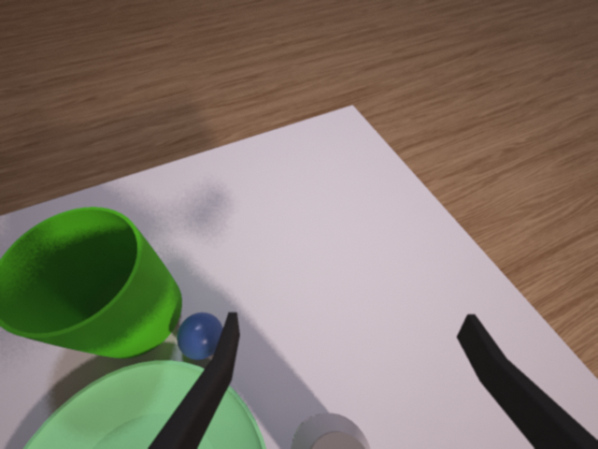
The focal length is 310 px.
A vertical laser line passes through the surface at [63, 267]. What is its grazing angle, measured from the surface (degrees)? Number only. 2
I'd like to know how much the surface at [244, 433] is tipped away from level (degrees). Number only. 24
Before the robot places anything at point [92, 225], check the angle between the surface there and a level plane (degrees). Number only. 89
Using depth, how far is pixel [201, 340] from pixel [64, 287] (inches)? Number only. 5.2
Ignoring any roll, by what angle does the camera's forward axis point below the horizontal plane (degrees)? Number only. 58
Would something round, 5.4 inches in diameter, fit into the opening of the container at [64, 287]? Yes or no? No.
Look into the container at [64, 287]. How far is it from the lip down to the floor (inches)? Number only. 4.1
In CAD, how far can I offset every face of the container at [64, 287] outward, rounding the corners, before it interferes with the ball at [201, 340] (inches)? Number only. 0.5
